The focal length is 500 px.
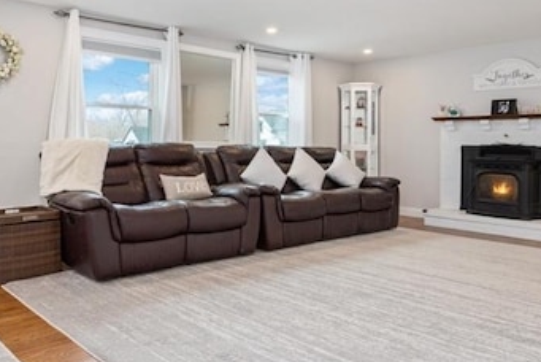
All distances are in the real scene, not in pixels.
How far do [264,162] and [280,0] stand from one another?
1.73 m

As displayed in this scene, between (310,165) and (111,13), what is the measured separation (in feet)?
8.87

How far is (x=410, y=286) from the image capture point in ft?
11.9

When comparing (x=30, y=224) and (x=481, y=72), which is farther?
(x=481, y=72)

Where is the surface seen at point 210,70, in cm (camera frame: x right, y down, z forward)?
(-76, -138, 619)

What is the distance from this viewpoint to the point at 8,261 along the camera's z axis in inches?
140

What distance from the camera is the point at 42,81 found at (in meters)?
4.60

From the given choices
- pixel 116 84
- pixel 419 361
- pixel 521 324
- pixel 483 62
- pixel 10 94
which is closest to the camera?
pixel 419 361

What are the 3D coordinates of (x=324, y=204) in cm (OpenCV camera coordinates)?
(55, 23, 522)

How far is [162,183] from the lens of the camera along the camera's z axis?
4635 mm

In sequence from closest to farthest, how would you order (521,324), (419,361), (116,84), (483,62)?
(419,361) → (521,324) → (116,84) → (483,62)

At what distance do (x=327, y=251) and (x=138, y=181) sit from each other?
6.22ft

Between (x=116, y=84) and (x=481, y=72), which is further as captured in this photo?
(x=481, y=72)

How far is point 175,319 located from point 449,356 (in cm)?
146

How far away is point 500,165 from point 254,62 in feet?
10.9

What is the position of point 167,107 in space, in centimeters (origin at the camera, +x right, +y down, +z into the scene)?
(-114, -81, 545)

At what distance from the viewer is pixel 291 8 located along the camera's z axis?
4.82 metres

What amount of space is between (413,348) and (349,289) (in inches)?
39.8

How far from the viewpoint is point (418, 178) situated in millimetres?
7399

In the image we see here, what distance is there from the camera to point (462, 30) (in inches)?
227

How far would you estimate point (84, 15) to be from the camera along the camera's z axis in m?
4.85

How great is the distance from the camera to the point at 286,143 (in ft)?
23.6

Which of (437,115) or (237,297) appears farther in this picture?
(437,115)
